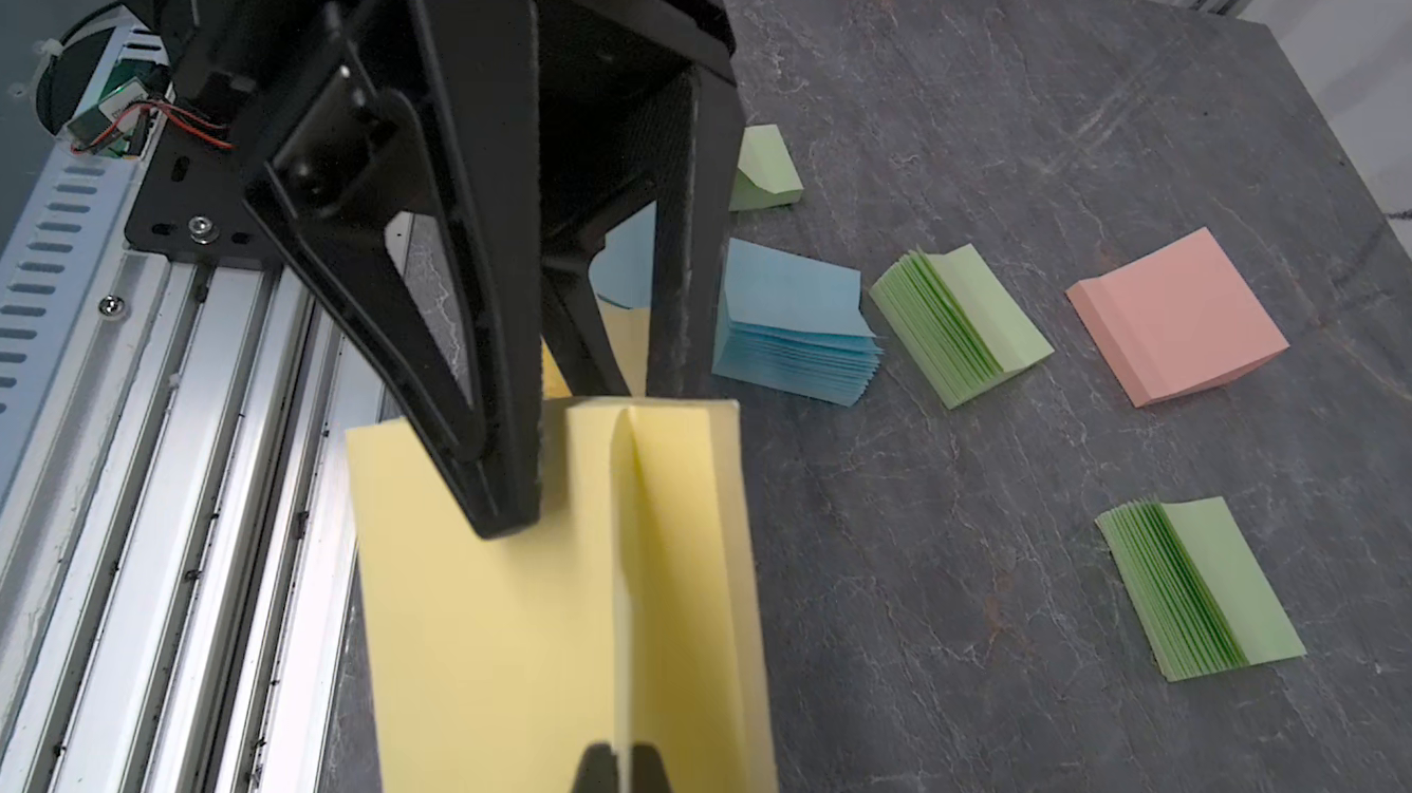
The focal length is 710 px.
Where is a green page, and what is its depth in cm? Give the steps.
Location: (766, 173)
Edges: (766, 126), (766, 207)
Apparent size = 207 - 126 = 81 px
Actual size ≈ 5.1 cm
Distance = focal length · actual size / apparent size = 710 · 5.1 / 81 = 44.7 cm
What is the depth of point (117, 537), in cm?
29.3
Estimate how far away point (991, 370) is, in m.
0.370
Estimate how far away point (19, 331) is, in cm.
31.7
